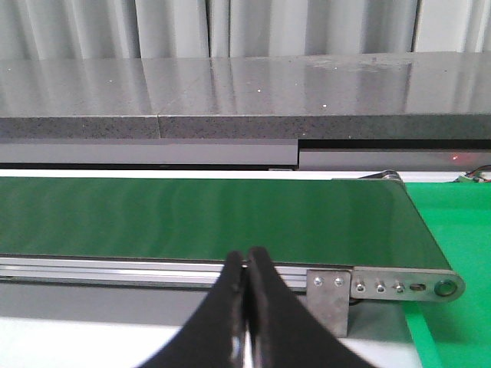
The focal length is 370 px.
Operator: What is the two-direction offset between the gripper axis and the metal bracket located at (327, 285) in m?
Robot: Right: 0.06 m, down: 0.11 m.
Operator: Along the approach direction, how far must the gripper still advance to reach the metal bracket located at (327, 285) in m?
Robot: 0.14 m.
